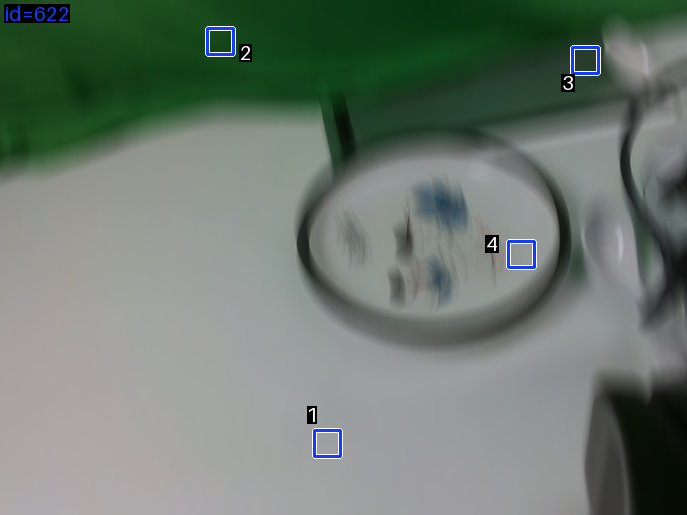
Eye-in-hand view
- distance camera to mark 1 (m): 0.365
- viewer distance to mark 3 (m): 0.549
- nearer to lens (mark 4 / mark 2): mark 4
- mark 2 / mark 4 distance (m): 0.296
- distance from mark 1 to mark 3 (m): 0.397
